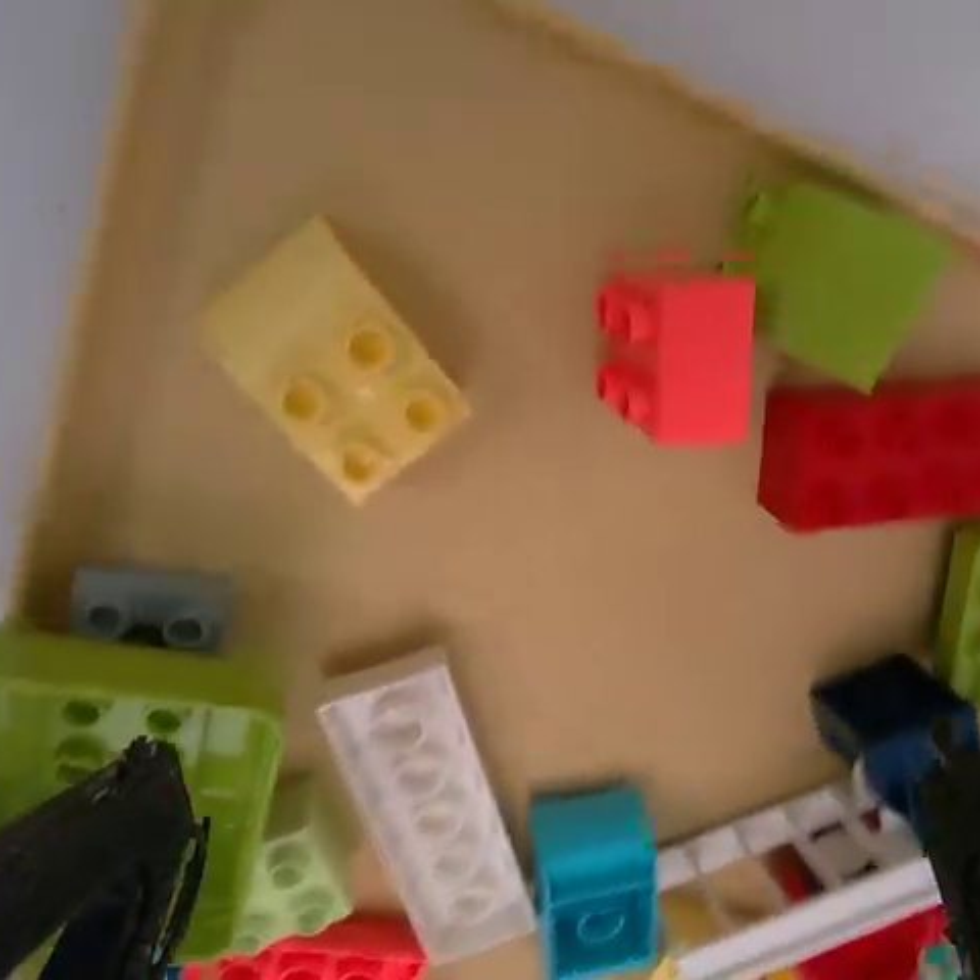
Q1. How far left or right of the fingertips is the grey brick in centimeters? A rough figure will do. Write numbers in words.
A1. eight centimetres left

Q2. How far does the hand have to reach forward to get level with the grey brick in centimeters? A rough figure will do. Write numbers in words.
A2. seven centimetres

